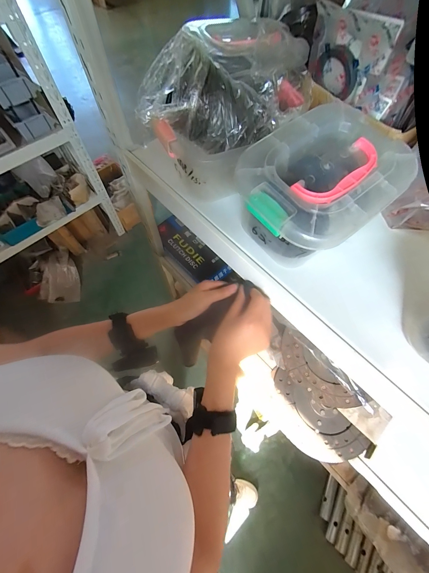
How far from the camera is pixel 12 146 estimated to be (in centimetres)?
92.6

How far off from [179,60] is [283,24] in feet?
0.891

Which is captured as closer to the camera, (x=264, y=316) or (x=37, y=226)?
(x=264, y=316)

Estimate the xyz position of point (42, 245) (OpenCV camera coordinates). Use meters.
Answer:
(-1.006, -0.242, 1.422)

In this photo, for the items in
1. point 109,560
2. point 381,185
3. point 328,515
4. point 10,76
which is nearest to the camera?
point 109,560

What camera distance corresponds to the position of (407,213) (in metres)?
0.360

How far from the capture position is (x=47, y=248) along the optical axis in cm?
144.0

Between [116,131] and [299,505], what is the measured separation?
1.496 metres

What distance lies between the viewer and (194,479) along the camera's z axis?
0.296 m

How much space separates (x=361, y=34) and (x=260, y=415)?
1308 millimetres

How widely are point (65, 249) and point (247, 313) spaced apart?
1528 mm

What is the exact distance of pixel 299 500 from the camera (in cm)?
107.7

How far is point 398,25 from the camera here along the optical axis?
0.919 ft

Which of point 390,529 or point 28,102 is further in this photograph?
point 28,102

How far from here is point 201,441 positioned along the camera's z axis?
1.035ft

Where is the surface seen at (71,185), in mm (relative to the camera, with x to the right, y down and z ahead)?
(-739, -518, 1251)

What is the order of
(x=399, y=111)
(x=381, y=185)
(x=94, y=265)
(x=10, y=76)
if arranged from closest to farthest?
1. (x=381, y=185)
2. (x=399, y=111)
3. (x=10, y=76)
4. (x=94, y=265)

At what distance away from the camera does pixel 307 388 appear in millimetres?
577

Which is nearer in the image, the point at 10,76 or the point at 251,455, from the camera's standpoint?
the point at 10,76

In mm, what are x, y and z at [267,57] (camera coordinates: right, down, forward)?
(73, -318, 339)

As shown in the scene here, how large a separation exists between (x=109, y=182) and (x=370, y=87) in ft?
5.070

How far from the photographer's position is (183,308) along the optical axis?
1.278 feet

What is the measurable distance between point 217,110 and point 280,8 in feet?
1.071
